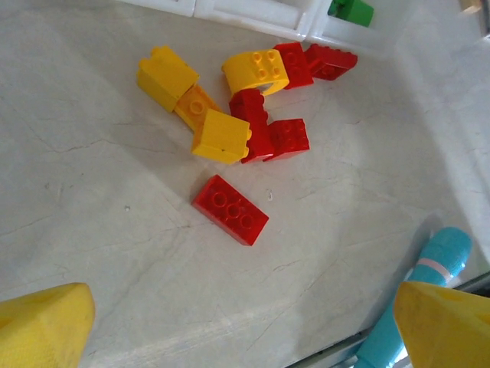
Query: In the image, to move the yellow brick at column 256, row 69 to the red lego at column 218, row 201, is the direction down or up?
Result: Down
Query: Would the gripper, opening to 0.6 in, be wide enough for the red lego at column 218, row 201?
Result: No
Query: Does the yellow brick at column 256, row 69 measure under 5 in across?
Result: Yes
